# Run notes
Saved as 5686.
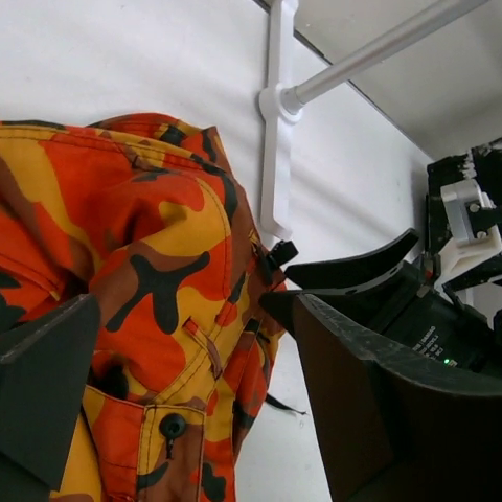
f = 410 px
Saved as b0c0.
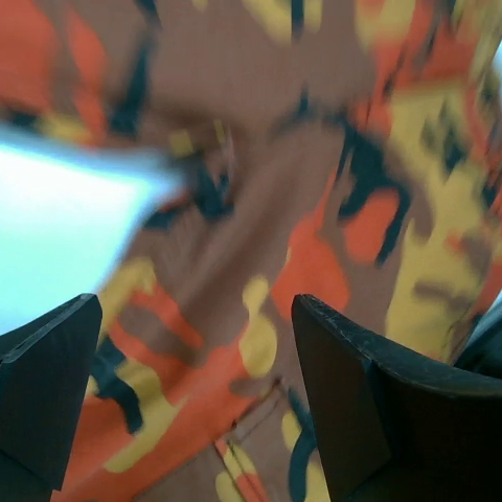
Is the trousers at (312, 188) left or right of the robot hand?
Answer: Right.
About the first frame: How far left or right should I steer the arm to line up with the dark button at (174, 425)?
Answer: Left 0.020 meters.
